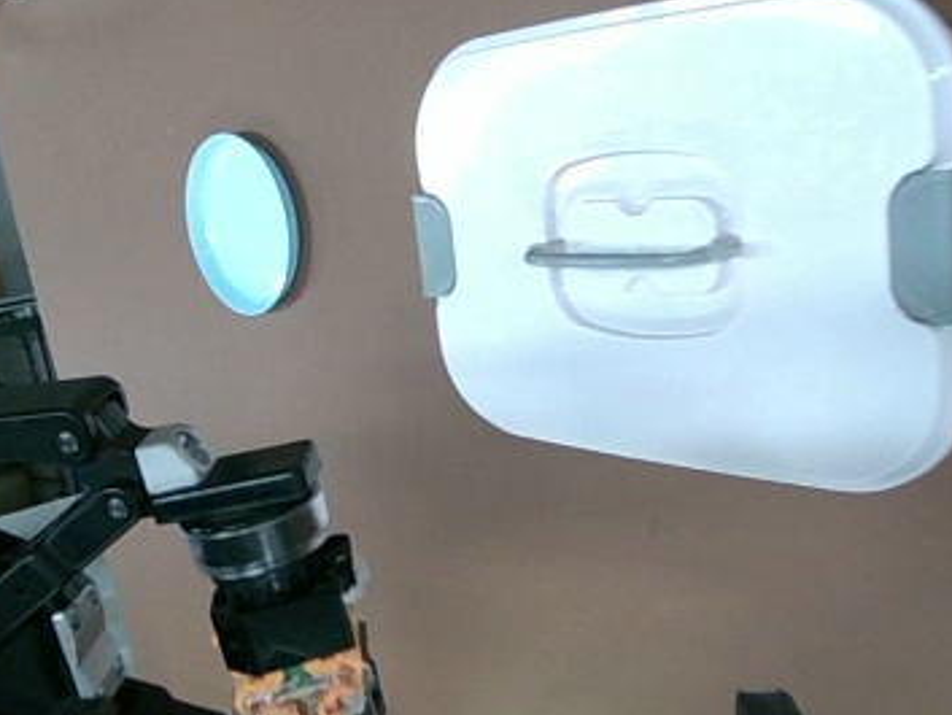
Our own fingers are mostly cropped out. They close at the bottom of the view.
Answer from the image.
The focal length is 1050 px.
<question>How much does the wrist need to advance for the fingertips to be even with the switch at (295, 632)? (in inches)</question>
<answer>3.7 inches.</answer>
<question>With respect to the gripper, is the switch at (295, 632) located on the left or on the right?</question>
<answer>Left.</answer>
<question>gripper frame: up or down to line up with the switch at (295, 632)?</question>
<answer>Down.</answer>
